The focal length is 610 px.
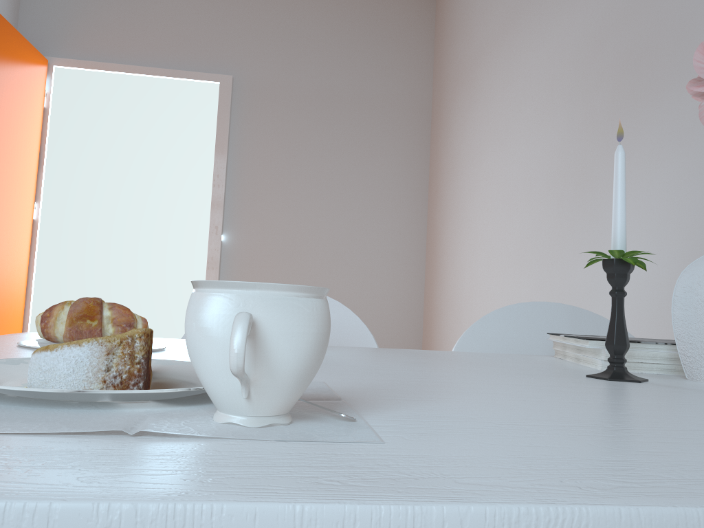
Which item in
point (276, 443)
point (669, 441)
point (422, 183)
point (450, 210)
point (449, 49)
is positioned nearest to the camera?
point (276, 443)

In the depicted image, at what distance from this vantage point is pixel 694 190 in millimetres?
1340

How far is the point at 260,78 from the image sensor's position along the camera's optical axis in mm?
3324

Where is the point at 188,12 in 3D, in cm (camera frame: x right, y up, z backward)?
(-79, 133, -330)

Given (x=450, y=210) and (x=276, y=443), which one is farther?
(x=450, y=210)

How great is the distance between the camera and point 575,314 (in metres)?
1.21

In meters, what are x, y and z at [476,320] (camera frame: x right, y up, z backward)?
(0.60, -0.26, -2.57)

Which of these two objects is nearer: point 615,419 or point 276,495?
point 276,495

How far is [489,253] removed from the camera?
2.47 metres

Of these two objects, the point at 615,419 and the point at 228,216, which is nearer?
the point at 615,419

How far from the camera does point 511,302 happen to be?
2.23m

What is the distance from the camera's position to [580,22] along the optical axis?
187cm

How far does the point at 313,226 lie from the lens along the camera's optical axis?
330cm

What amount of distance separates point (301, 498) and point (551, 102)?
2.06 m

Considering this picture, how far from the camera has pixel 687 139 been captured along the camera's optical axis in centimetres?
137

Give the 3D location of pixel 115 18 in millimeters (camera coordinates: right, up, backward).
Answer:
(-1164, 1272, -3242)

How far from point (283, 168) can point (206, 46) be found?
0.78 meters

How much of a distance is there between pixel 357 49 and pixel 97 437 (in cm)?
340

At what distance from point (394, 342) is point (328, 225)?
728 millimetres

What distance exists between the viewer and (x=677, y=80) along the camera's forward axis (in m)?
1.42

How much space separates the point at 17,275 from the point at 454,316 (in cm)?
209

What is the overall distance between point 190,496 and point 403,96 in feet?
11.2

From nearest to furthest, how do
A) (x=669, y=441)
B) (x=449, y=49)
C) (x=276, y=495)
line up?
(x=276, y=495)
(x=669, y=441)
(x=449, y=49)
